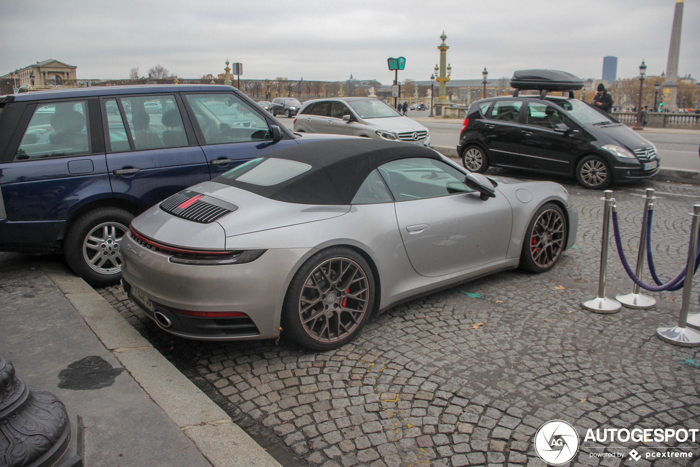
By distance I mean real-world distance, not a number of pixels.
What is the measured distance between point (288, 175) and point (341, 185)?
400 mm

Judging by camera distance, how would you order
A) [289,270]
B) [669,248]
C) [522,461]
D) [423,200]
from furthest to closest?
[669,248] → [423,200] → [289,270] → [522,461]

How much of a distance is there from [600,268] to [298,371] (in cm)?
271

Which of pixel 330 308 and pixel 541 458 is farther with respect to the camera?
pixel 330 308

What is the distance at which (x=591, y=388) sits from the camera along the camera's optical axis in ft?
10.2

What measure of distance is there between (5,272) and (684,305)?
599cm

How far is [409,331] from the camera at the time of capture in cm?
392

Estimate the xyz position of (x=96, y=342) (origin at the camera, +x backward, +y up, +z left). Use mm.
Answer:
(-3496, -734, 1710)

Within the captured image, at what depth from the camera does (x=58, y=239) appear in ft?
15.2

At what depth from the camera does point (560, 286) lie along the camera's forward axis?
4836mm

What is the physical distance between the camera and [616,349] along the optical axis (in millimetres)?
3600

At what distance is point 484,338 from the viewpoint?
3.77 meters

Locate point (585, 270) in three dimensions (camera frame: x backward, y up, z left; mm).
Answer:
(-5273, -373, -2391)

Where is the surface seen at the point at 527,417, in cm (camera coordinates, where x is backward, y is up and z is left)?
(-282, -100, -97)

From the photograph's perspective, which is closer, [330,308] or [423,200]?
[330,308]

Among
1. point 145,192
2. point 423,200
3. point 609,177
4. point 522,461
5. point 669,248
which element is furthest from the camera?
point 609,177

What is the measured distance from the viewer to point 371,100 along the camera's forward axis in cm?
1519

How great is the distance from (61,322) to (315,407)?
2.14 metres

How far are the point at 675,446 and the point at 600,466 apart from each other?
46 centimetres

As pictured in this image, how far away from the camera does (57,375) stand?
10.0ft

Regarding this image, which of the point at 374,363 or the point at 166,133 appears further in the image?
the point at 166,133

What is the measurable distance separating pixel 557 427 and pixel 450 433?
22.6 inches

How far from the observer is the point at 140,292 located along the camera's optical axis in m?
3.55
